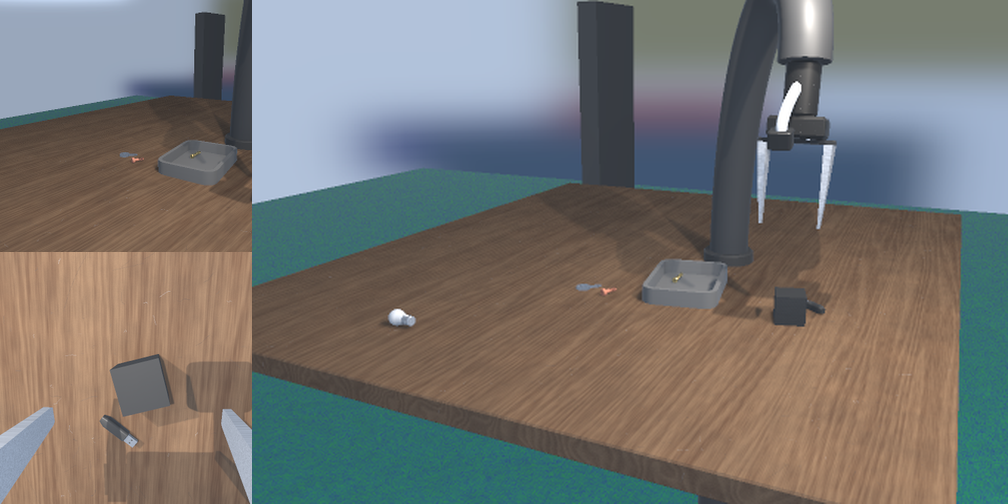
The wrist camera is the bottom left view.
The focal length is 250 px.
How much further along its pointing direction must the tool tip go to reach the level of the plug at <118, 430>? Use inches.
About 4.5 in.
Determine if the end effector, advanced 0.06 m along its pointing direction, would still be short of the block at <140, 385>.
Yes.
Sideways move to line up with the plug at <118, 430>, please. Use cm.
3.2 cm to the left.
